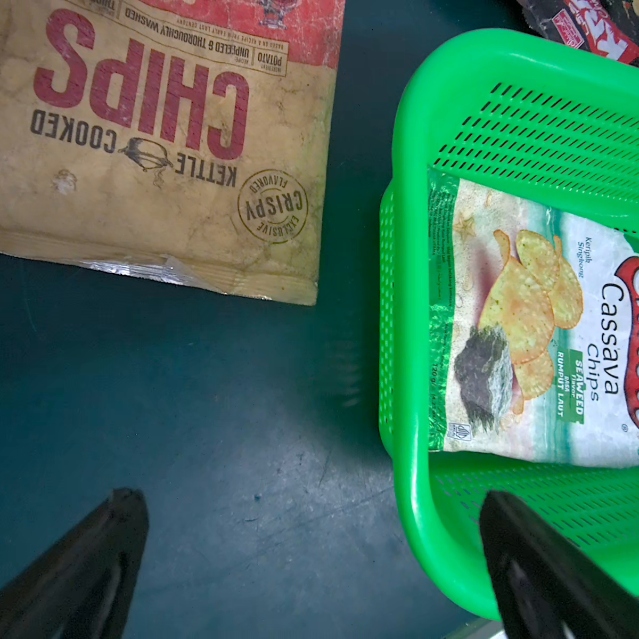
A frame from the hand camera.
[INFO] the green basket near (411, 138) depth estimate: 159 mm
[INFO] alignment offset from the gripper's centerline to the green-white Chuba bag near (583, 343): right by 207 mm, down by 57 mm
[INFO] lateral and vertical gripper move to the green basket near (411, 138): right by 43 mm, up by 80 mm
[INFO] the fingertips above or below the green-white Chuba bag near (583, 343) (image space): below
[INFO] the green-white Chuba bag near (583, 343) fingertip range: 276 mm
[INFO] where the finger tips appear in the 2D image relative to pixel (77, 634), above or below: above
